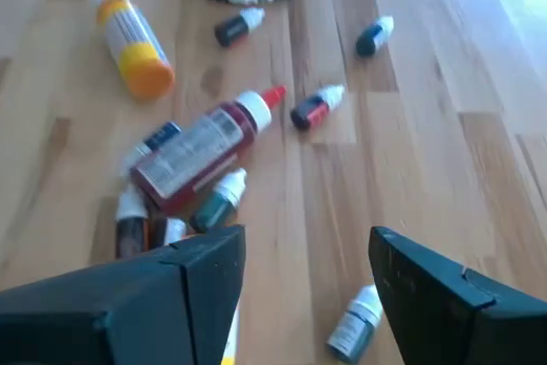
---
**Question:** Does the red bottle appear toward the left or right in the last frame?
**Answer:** Left.

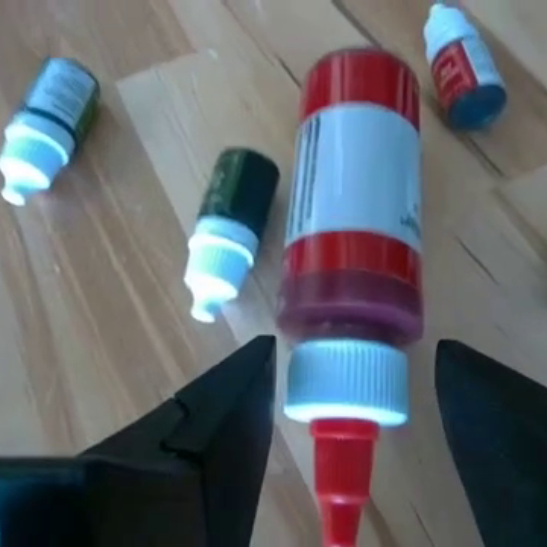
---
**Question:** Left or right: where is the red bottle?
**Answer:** Right.

